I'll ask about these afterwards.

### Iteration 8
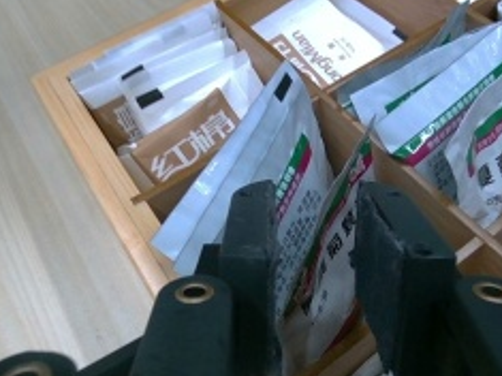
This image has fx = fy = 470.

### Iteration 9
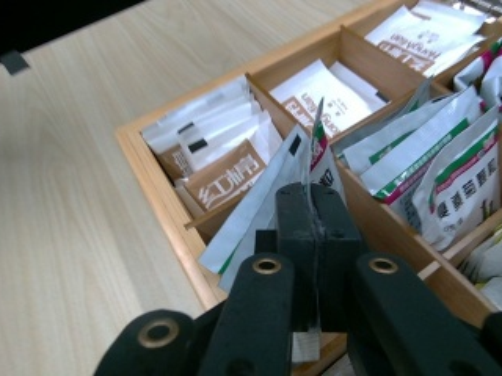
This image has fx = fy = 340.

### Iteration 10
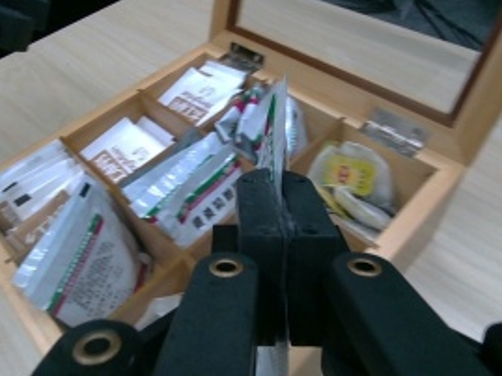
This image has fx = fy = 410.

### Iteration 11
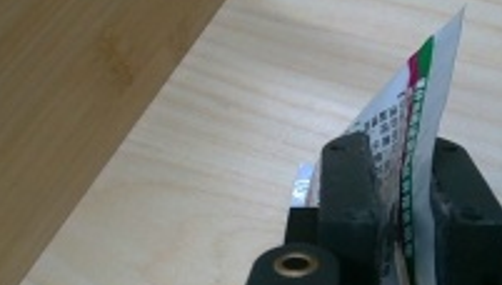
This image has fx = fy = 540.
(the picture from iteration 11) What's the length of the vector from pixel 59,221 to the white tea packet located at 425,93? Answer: 12.9 cm
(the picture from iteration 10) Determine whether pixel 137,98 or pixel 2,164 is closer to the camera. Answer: pixel 2,164
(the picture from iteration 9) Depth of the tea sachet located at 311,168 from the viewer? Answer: 12.5 cm
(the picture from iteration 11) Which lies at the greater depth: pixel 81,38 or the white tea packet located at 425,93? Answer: pixel 81,38
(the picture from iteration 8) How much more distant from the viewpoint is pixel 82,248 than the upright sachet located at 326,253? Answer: 9.1 cm
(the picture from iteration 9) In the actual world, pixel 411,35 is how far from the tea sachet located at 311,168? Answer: 14.3 cm
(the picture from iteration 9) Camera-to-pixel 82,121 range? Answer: 31.7 cm
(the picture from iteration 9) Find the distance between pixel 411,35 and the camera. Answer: 20.6 cm
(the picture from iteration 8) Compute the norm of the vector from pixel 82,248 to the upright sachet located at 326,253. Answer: 13.6 cm
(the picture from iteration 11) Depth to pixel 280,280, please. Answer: 6.7 cm
